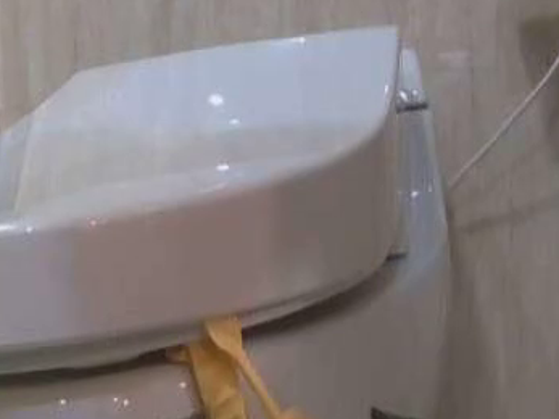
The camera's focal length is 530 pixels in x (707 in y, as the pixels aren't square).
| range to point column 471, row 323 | 76.3 centimetres. |
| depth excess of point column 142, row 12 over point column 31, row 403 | 65.8 centimetres. |
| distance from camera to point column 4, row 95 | 91.8 centimetres. |
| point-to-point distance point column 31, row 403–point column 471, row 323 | 68.3 centimetres. |
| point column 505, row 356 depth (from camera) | 75.3 centimetres. |
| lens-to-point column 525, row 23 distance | 73.0 centimetres. |
